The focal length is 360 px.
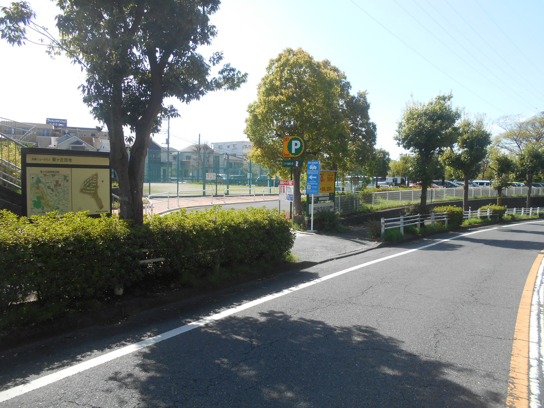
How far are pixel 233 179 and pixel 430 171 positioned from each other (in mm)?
20908

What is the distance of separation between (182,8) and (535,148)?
36.4 metres

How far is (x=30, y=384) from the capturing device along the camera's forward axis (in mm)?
3412

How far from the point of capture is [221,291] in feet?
21.9

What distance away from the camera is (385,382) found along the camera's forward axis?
11.8ft

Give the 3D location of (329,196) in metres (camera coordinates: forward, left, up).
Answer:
(17.38, -2.77, 0.37)

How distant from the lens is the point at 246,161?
46.1 metres

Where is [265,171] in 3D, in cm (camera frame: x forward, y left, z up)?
(4384, 80, 395)

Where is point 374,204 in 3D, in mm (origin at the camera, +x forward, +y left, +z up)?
(23469, -6625, -8)

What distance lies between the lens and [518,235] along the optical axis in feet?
62.0

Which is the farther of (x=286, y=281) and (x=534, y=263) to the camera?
(x=534, y=263)

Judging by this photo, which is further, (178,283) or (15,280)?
(178,283)

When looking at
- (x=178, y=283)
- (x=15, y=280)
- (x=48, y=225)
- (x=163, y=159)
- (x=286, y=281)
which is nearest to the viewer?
(x=15, y=280)

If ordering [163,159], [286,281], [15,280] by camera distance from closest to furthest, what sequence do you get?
[15,280], [286,281], [163,159]

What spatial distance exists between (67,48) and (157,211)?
12911 millimetres

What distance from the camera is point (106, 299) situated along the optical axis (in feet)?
17.5

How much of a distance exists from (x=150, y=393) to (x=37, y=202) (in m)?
5.92

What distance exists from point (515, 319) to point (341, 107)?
664 inches

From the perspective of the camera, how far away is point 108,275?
5090 mm

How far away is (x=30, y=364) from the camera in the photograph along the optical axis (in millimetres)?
3787

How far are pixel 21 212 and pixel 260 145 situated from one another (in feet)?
32.9

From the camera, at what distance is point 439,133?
18.8m
